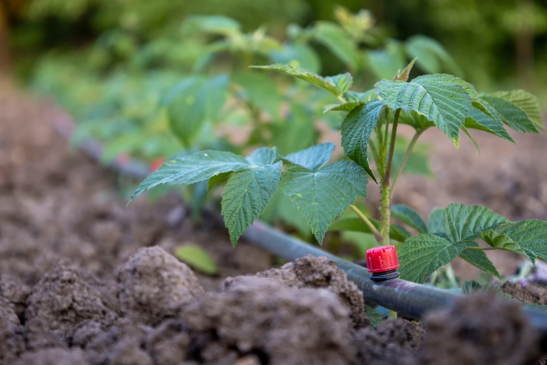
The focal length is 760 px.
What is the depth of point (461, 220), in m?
0.435
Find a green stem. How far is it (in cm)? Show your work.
Location: (387, 184)
Opposite edges: (383, 242), (397, 109)
Span in the image = √((397 - 383)² + (242 - 109)²) = 134 px
Actual span ≈ 8.0 cm
Distance from the camera = focal length × actual span / span in the image = 760 × 8.0 / 134 = 45.4 cm
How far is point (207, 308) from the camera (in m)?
0.353
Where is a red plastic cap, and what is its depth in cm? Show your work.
Location: (382, 258)
Opposite edges: (366, 262), (396, 256)
Span in the image = √((396 - 366)² + (262 - 256)²) = 31 px
Actual span ≈ 1.7 cm
Distance from the camera = focal length × actual span / span in the image = 760 × 1.7 / 31 = 41.7 cm
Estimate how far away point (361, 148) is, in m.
0.412
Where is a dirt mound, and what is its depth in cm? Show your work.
Location: (317, 279)
Opposite edges: (227, 278), (362, 297)
Span in the image = √((362 - 227)² + (297 - 278)²) = 136 px
Actual span ≈ 7.3 cm
Distance from the camera = focal length × actual span / span in the image = 760 × 7.3 / 136 = 40.8 cm
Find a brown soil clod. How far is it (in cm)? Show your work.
Location: (155, 285)
Opposite edges: (120, 291), (197, 279)
Span in the image = √((197 - 120)² + (291 - 279)²) = 78 px
Actual span ≈ 4.2 cm
Distance from the camera = focal length × actual span / span in the image = 760 × 4.2 / 78 = 40.9 cm
